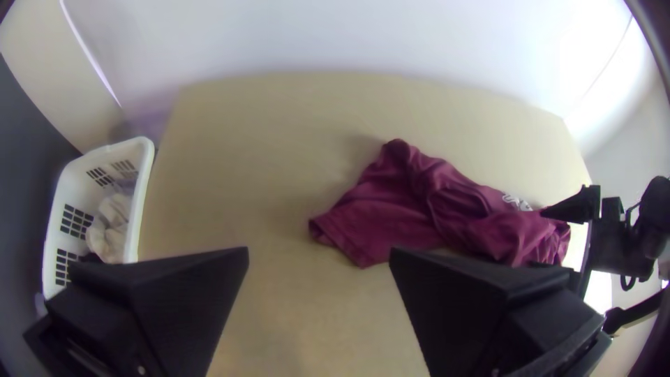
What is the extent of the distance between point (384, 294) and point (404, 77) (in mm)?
449

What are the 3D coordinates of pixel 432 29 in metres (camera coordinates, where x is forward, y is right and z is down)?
(0.444, 0.282, -0.404)

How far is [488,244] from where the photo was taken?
0.280 m

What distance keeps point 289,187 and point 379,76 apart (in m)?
0.325

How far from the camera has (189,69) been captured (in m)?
0.527

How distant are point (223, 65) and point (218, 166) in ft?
1.153

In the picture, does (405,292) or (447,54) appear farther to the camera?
(447,54)

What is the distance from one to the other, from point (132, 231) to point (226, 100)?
30.2cm

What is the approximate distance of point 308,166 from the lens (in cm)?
37.0

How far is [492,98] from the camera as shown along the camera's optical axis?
47.6cm

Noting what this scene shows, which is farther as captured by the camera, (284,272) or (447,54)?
(447,54)

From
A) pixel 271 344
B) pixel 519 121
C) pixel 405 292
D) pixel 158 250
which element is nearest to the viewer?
pixel 405 292

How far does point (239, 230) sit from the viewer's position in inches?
12.77

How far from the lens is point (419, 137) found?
1.319 feet

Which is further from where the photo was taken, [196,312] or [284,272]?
[284,272]

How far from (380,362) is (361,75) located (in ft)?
1.713

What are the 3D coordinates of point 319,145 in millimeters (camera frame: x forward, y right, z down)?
(387, 3, -77)

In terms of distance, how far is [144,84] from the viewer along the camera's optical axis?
531 millimetres

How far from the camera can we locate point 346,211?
12.57 inches

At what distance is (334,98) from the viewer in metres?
0.435

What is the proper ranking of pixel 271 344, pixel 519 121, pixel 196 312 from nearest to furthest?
pixel 196 312 → pixel 271 344 → pixel 519 121

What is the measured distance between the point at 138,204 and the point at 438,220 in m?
0.477

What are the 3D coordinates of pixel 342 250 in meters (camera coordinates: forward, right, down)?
(0.313, 0.032, 0.077)
